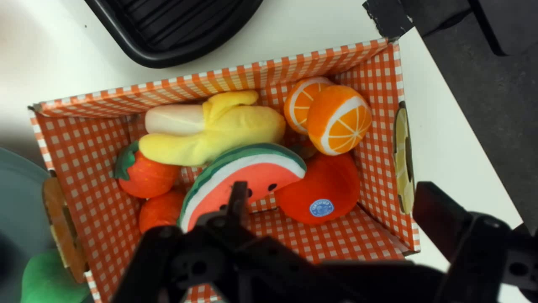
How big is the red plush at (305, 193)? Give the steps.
Physical span: about 7.8 cm
Edges: (277, 204), (357, 174)
Span in the image = sqrt((357 - 277)^2 + (204 - 174)^2) = 85 px
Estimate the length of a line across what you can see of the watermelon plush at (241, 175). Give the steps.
Physical span: about 9.7 cm
Edges: (184, 201), (293, 152)
Span in the image = sqrt((293 - 184)^2 + (201 - 152)^2) = 120 px
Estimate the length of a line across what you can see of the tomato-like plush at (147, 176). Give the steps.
Physical span: about 5.2 cm
Edges: (118, 158), (169, 190)
Span in the image = sqrt((169 - 118)^2 + (190 - 158)^2) = 60 px
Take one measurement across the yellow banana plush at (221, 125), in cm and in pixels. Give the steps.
Physical span: about 12.3 cm
Edges: (140, 149), (274, 110)
Span in the image = sqrt((274 - 140)^2 + (149 - 110)^2) = 140 px
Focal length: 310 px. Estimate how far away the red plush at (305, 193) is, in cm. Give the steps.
Distance = focal length * physical span / span in the image = 310 * 7.8 / 85 = 28.4 cm
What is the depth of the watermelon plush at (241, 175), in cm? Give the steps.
Distance = focal length * physical span / span in the image = 310 * 9.7 / 120 = 25.1 cm
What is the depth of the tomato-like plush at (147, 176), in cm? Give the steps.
Distance = focal length * physical span / span in the image = 310 * 5.2 / 60 = 26.9 cm
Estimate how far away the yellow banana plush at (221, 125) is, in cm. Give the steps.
Distance = focal length * physical span / span in the image = 310 * 12.3 / 140 = 27.2 cm
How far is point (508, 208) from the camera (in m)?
0.37
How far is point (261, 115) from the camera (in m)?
0.28
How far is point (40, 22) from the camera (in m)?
0.29
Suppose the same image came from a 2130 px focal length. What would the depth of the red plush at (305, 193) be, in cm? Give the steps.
Distance = focal length * physical span / span in the image = 2130 * 7.8 / 85 = 195.5 cm
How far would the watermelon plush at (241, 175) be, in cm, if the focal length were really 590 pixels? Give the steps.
Distance = focal length * physical span / span in the image = 590 * 9.7 / 120 = 47.7 cm
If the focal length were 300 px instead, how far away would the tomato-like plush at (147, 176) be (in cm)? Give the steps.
Distance = focal length * physical span / span in the image = 300 * 5.2 / 60 = 26.0 cm
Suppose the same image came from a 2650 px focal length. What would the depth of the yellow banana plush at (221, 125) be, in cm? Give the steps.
Distance = focal length * physical span / span in the image = 2650 * 12.3 / 140 = 232.8 cm
